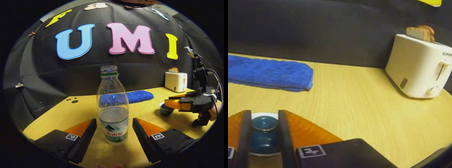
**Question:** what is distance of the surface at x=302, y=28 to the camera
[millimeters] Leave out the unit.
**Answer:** 391

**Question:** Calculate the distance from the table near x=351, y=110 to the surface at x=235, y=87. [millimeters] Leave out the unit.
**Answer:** 242

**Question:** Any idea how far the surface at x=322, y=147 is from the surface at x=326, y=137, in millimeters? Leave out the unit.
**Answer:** 22

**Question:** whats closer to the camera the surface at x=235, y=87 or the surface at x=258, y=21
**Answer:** surface at x=235, y=87

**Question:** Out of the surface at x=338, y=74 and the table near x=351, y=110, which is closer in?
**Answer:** table near x=351, y=110

